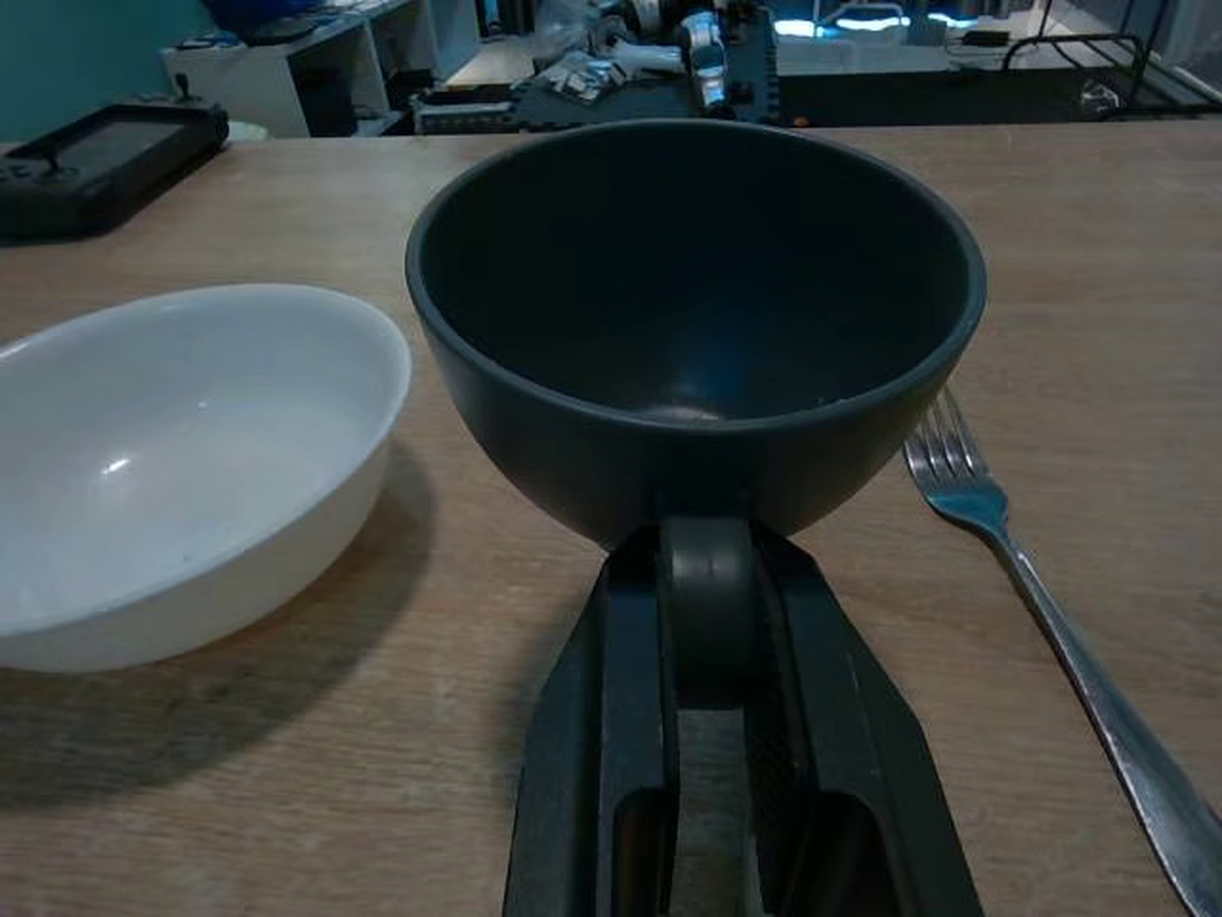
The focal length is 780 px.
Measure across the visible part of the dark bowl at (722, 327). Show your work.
Real size ~ 7.2 cm
Opposite edges: (432, 346), (979, 311)
Size in the image = sqrt((979 - 432)**2 + (346 - 311)**2) = 548 px
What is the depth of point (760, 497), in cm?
10.0
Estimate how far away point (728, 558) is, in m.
0.089
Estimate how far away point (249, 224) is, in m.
0.432
